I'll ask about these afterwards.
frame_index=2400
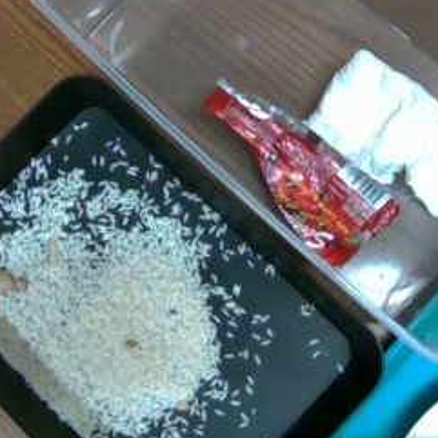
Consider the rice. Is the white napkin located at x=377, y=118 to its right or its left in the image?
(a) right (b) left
a
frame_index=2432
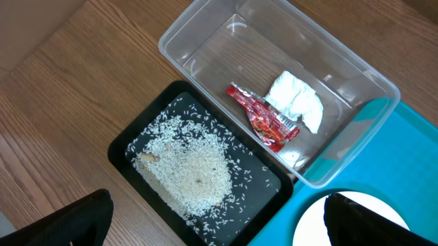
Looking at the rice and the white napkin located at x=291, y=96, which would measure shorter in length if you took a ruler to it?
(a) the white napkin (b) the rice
a
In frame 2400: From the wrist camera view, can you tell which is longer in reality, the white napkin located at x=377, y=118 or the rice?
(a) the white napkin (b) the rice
b
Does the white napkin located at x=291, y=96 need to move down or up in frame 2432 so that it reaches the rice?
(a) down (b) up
a
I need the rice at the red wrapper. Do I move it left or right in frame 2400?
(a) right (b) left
a
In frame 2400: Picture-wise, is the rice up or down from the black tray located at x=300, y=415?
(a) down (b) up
b
